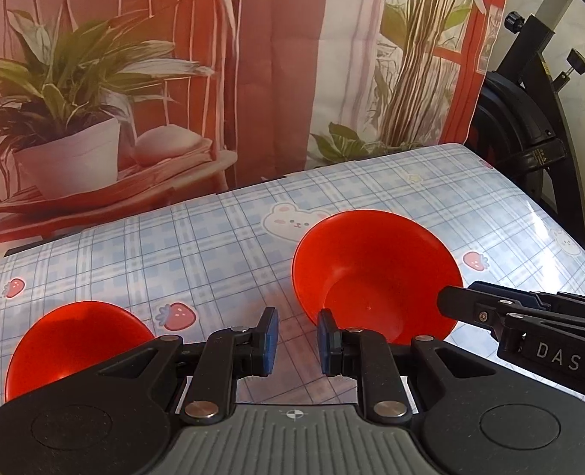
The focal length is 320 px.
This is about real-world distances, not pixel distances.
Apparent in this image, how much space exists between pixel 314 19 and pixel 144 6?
0.205 metres

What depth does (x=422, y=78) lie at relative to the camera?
458 millimetres

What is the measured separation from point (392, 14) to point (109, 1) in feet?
1.186

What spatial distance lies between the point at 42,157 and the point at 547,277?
597mm

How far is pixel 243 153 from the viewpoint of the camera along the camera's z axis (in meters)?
0.450

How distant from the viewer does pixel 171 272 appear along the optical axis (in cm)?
25.4

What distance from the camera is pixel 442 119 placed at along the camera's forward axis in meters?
0.536

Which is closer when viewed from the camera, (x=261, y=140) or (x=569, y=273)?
(x=569, y=273)

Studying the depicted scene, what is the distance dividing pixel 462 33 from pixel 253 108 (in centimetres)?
38.7

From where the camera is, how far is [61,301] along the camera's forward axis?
0.727ft

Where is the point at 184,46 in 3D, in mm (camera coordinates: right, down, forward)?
(-119, -210, 294)

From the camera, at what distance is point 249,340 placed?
0.347 ft

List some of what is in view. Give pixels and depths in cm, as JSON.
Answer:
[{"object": "checked tablecloth", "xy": [216, 249], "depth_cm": 27.3}, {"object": "exercise bike", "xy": [529, 121], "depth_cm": 52.4}, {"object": "printed backdrop", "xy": [259, 57], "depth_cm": 34.6}]

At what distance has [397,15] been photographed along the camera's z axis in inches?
14.09

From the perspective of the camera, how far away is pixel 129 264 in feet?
0.842

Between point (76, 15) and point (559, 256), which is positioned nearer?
point (76, 15)

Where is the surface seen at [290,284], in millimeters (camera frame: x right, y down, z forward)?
(-2, 37, 253)

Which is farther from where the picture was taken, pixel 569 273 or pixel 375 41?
pixel 375 41
